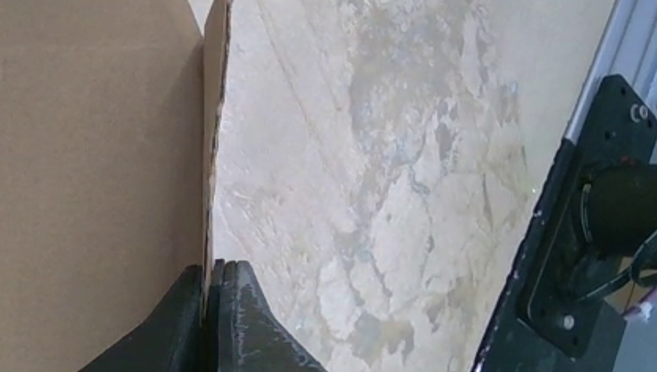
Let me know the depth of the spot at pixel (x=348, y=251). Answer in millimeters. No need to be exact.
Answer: 373 millimeters
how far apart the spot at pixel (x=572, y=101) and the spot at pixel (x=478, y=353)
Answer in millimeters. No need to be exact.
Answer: 196 millimeters
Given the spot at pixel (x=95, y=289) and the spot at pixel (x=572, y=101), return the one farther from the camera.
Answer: The spot at pixel (x=572, y=101)
